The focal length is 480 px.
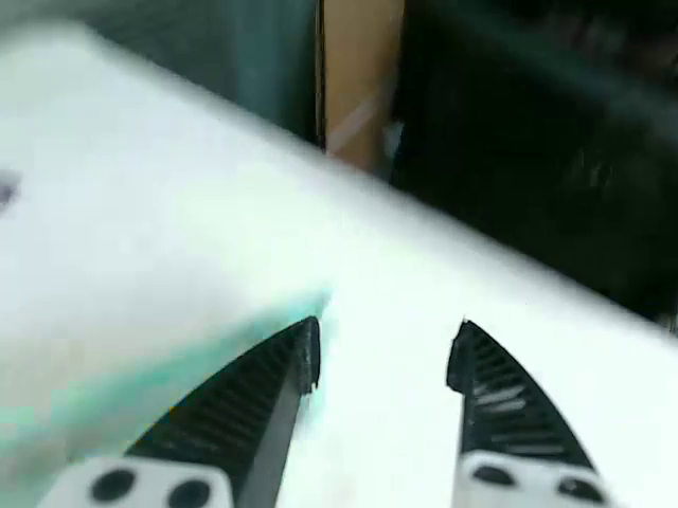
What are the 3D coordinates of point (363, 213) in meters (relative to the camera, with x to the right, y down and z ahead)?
(0.014, -0.042, 0.488)

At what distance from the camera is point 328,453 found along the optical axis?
34.4cm

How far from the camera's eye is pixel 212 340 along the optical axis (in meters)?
0.379

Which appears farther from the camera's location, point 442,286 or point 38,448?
point 442,286

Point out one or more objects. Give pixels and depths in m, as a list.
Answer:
- blurred pouch (160, 382): 0.354 m

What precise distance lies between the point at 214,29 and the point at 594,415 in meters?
0.946

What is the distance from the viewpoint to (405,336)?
16.15 inches

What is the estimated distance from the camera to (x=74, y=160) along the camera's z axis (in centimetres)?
47.3

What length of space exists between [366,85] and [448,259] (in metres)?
0.976

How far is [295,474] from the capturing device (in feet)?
1.089

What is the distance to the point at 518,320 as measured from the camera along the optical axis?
439mm

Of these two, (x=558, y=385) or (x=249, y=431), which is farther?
(x=558, y=385)

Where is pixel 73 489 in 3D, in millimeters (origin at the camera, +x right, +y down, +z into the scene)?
(-41, 35, 71)

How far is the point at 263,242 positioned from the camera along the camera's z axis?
0.445 m

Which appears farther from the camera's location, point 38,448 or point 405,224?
point 405,224

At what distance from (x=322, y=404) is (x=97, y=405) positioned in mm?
159

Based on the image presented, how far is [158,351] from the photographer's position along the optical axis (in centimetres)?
36.7

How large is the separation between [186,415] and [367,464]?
28.1cm
